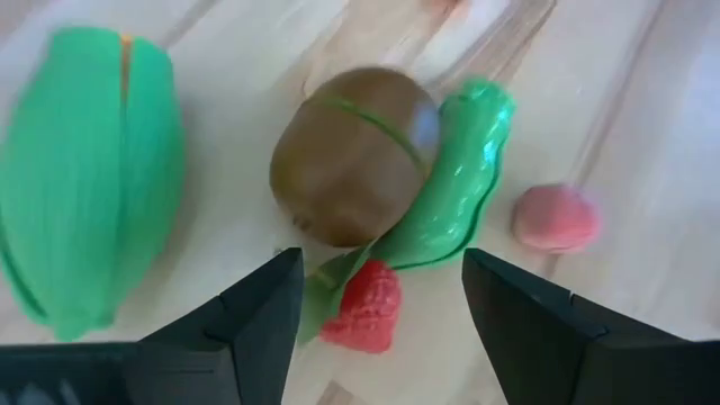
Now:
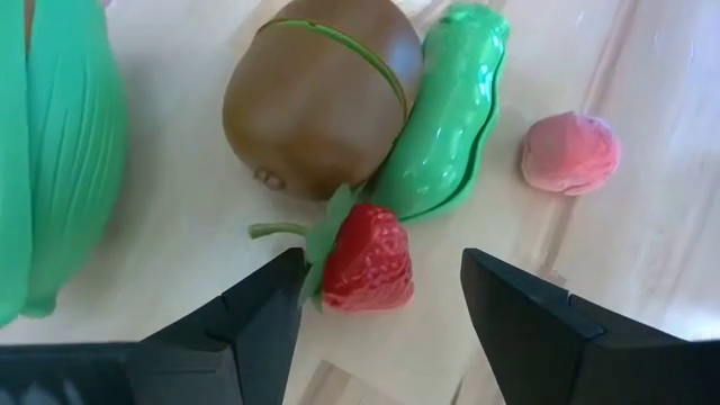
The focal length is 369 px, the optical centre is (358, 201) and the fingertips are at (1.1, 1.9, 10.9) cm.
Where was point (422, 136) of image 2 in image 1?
[435, 198]
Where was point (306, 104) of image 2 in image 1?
[341, 170]
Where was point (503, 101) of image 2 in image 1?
[505, 168]
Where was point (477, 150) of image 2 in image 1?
[479, 214]
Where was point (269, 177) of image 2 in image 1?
[306, 225]
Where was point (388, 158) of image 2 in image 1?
[404, 212]
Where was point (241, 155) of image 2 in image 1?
[281, 202]
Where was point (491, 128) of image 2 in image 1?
[492, 197]
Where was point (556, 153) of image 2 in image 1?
[544, 220]
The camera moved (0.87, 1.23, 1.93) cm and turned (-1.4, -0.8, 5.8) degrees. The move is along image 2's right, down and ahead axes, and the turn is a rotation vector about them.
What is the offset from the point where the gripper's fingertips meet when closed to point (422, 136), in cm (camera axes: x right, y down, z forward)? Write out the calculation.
Match in image 1: (435, 198)
Lens distortion: small
With the camera's turn undone = (435, 198) rotated by (1.4, 0.8, -5.8) degrees = (439, 181)
Shift in y = 181 - 136 = 45 px
Pixels from centre = 181 - 201 = -20 px
Depth = (focal length * move down - pixels from centre * move ahead) / shift = (369 * 1.23 - (-20) * 1.93) / 45 = (453.87 - (-38.6)) / 45 = 492.47 / 45 = 10.9 cm
Right of the camera = (x - centre x) * depth / focal length = (422 - 358) * 10.9 / 369 = 1.9 cm
Down from the camera = (y - centre y) * depth / focal length = (136 - 201) * 10.9 / 369 = -1.9 cm
From the fingertips = (right, down, depth) - fingertips = (1.9, -1.9, 10.9) - (1.1, 1.9, 10.9) = (0.8, -3.8, 0.0) cm
Would closing now pinch that exact spot? no
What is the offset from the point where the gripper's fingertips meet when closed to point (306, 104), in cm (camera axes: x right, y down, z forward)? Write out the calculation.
Match in image 1: (341, 170)
Lens distortion: small
With the camera's turn undone = (341, 170) rotated by (1.4, 0.8, -5.8) degrees = (343, 163)
Shift in y = 163 - 104 = 59 px
Pixels from centre = 163 - 201 = -38 px
Depth = (focal length * move down - pixels from centre * move ahead) / shift = (369 * 1.23 - (-38) * 1.93) / 59 = (453.87 - (-73.34)) / 59 = 527.21 / 59 = 8.9 cm
Right of the camera = (x - centre x) * depth / focal length = (306 - 358) * 8.9 / 369 = -1.3 cm
Down from the camera = (y - centre y) * depth / focal length = (104 - 201) * 8.9 / 369 = -2.3 cm
From the fingertips = (right, down, depth) - fingertips = (-1.3, -2.3, 8.9) - (1.1, 1.9, 10.9) = (-2.4, -4.2, -2.0) cm
Would closing now pinch that exact spot? no
